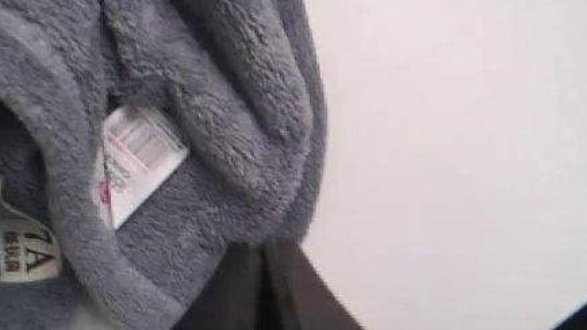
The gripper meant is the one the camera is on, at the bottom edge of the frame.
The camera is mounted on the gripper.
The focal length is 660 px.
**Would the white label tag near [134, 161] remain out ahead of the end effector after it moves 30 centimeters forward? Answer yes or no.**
No.

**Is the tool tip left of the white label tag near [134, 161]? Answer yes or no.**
No.

